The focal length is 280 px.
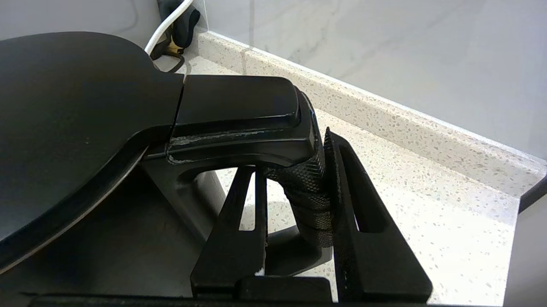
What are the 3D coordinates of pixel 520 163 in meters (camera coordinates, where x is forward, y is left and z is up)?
(0.276, -0.246, -0.007)

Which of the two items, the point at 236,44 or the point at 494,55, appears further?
the point at 236,44

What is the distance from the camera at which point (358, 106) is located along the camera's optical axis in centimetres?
35.2

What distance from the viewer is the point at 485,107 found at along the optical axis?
0.279 metres

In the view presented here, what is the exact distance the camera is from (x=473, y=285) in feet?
0.781

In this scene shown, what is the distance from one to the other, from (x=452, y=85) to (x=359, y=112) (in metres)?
0.105

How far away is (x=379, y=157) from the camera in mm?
338

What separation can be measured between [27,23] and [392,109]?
0.402m

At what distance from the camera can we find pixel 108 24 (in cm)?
36.0

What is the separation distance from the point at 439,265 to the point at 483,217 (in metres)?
0.081

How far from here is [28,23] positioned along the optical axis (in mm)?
276

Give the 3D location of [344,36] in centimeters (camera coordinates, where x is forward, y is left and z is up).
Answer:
(32.0, -7.9, 13.9)

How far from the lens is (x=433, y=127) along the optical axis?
31.1 centimetres

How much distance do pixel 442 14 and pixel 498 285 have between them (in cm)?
24.7

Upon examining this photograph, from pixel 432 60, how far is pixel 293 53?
0.562 ft

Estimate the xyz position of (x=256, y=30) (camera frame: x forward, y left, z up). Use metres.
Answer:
(0.383, 0.028, 0.175)

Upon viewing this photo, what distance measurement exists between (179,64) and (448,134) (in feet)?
1.249

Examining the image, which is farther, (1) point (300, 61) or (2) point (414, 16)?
(1) point (300, 61)

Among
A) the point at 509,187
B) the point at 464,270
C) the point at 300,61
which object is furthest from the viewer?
the point at 300,61

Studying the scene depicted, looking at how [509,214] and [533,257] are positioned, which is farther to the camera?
[533,257]

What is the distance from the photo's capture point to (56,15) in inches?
11.52

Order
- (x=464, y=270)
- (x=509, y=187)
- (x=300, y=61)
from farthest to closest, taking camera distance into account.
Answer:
(x=300, y=61) > (x=509, y=187) > (x=464, y=270)

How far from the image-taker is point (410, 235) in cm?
26.9
